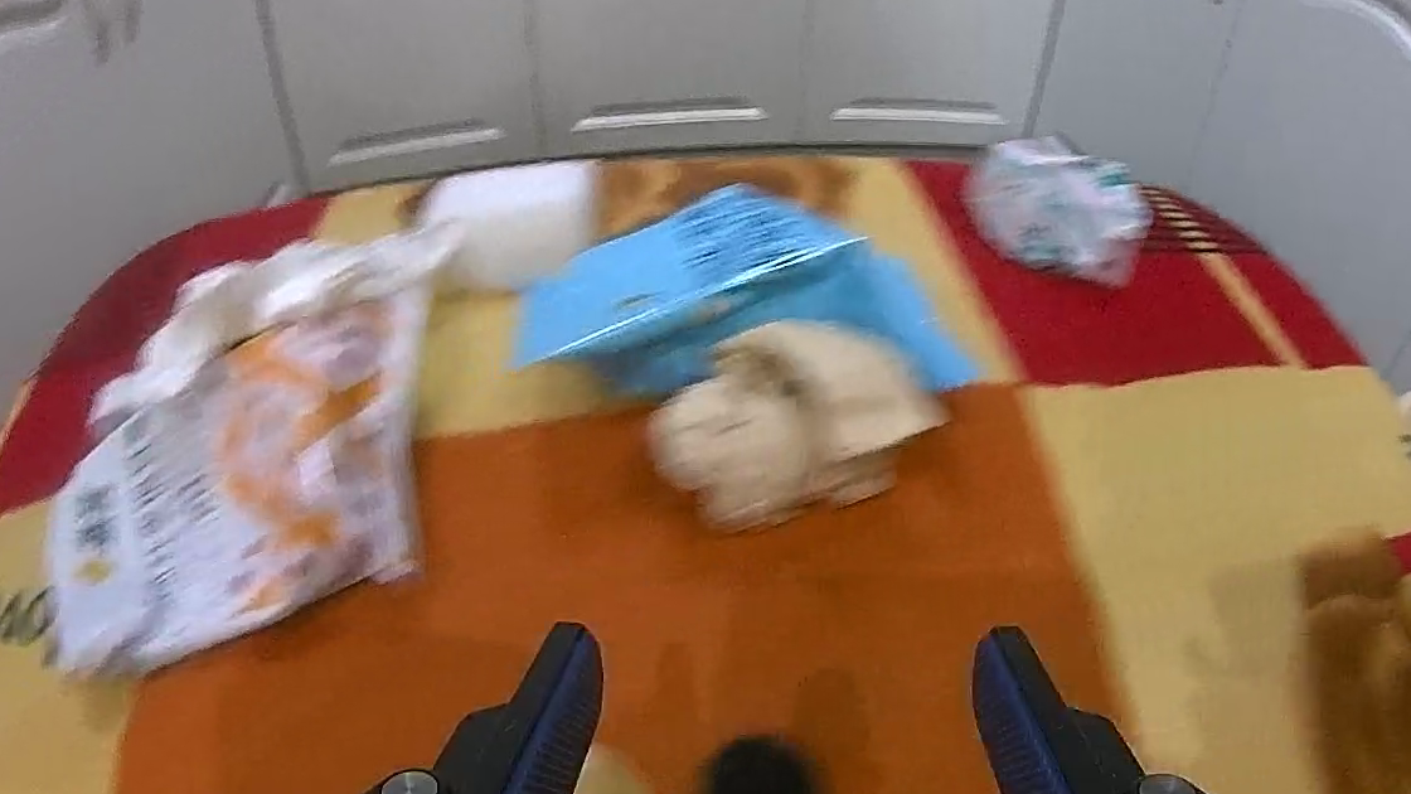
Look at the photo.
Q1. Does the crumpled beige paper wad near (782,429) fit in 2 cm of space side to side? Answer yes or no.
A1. no

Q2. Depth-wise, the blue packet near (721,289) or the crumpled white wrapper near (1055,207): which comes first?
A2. the blue packet

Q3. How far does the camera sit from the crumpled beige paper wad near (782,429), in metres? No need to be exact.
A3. ~0.17 m

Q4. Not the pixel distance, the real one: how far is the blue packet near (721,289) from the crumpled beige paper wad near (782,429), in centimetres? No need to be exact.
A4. ~4 cm

